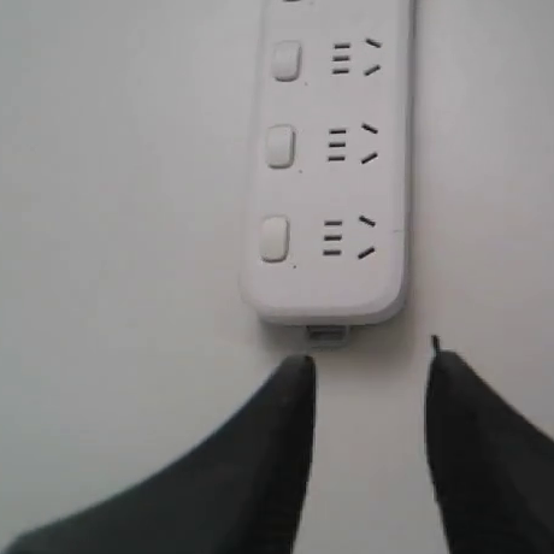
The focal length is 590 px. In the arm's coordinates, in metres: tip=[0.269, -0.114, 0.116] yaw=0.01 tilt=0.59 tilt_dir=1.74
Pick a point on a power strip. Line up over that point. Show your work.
Power strip: pixel (326, 241)
Going straight down, the gripper lands at: (403, 407)
Gap right in the picture ≈ -0.030 m
Gap up in the picture ≈ 0.068 m
Picture right, in the arm's axes = (cos(yaw), sin(yaw)) = (cos(0.01), sin(0.01)) = (1.000, 0.010)
Picture up, in the arm's axes = (-sin(yaw), cos(yaw)) = (-0.010, 1.000)
Move = gap right * picture right + gap up * picture up = -0.030 * (1.000, 0.010) + 0.068 * (-0.010, 1.000) = (-0.031, 0.068) m
Target = tip + move = (0.269, -0.114) + (-0.031, 0.068) = (0.238, -0.046) m
Distance to move = sqrt((-0.031)^2 + 0.068^2) = 0.075 m
Lined up before moving (within 0.02 m)? 0.075 >= 0.02, so no
